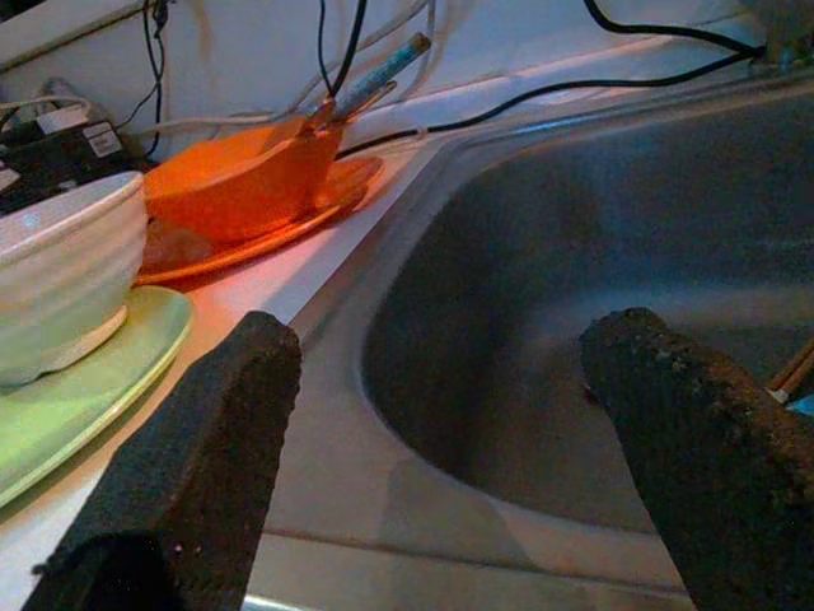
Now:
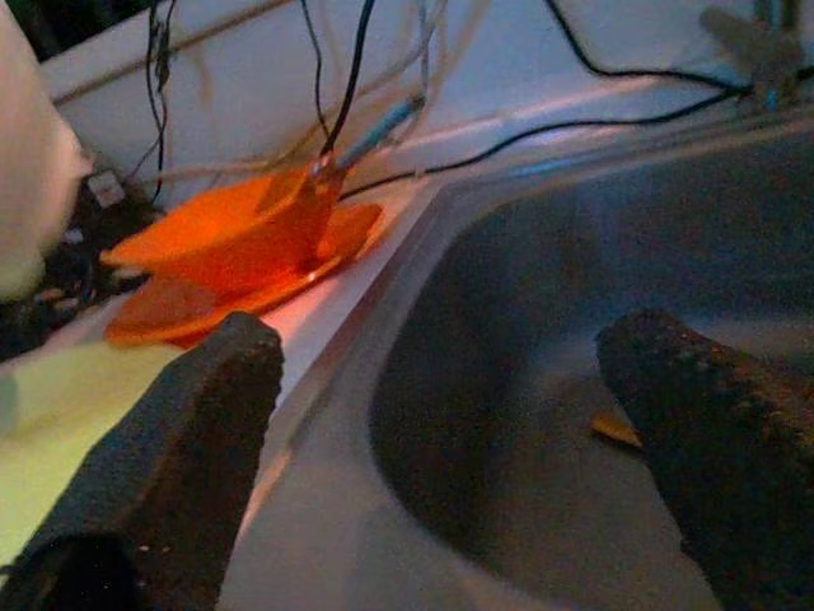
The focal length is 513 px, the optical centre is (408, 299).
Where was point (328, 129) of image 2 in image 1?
[330, 81]
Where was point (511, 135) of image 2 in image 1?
[518, 94]
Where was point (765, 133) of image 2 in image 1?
[777, 93]
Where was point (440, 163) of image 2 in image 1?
[444, 122]
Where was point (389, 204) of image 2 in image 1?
[391, 158]
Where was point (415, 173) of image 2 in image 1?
[418, 131]
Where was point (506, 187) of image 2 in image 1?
[510, 145]
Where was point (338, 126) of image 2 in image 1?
[341, 78]
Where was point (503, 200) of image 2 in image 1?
[505, 157]
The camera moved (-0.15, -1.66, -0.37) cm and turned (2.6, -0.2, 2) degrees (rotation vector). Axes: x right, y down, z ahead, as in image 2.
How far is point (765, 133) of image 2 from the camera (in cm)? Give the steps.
Match in image 1: (777, 93)
Lens distortion: small
Without the rotation = (777, 93) rotated by (-2.6, 0.2, -2) degrees = (766, 107)
Shift in y = 107 - 133 = -26 px
Pixels from centre = 107 - 299 = -192 px
Depth = (focal length * move down - pixels from centre * move ahead) / shift = (513 * (-1.66) - (-192) * (-0.37)) / (-26) = (-851.58 - 71.04) / (-26) = -922.62 / (-26) = 35.5 cm
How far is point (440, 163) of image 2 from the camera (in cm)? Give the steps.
Match in image 1: (444, 122)
Lens distortion: small
Without the rotation = (444, 122) rotated by (-2.6, 0.2, -2) degrees = (440, 146)
Shift in y = 146 - 163 = -17 px
Pixels from centre = 146 - 299 = -153 px
Depth = (focal length * move down - pixels from centre * move ahead) / shift = (513 * (-1.66) - (-153) * (-0.37)) / (-17) = (-851.58 - 56.61) / (-17) = -908.19 / (-17) = 53.4 cm
